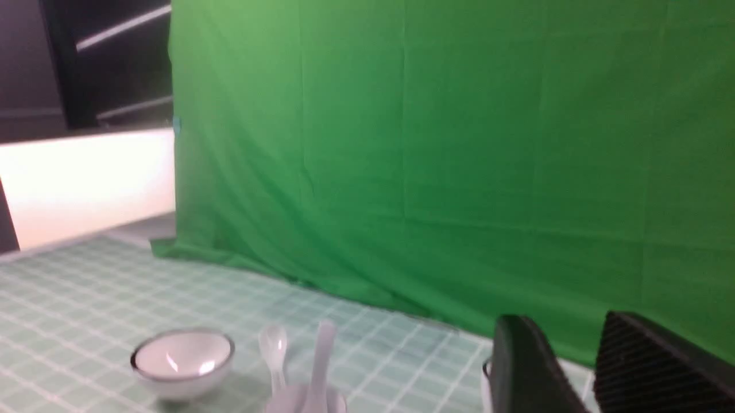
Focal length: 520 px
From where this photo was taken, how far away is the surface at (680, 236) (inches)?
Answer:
approximately 25.3 inches
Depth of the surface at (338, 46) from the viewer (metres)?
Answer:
approximately 0.805 metres
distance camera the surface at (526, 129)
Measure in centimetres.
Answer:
approximately 70.0 centimetres
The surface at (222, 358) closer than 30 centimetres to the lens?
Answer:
no
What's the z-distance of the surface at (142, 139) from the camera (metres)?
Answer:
approximately 1.715 metres
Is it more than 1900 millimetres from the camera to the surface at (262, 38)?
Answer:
no
